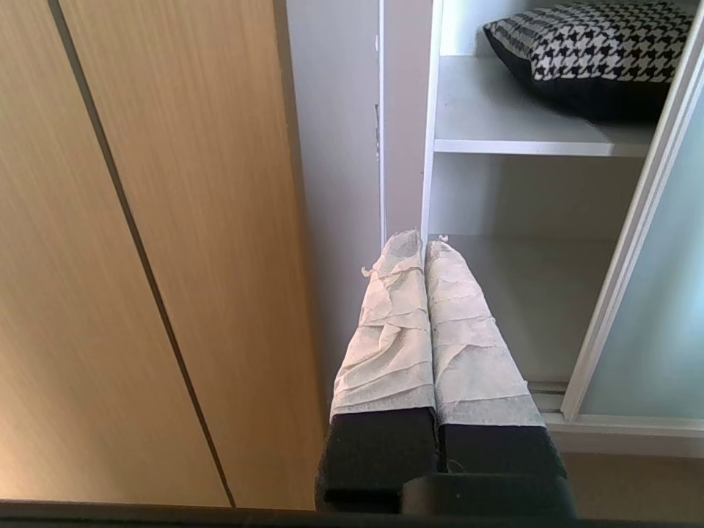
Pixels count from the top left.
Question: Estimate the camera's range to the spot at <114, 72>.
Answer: 34.1 centimetres

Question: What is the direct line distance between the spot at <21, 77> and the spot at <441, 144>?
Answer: 44.4 centimetres

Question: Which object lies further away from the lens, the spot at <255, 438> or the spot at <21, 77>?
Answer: the spot at <255, 438>

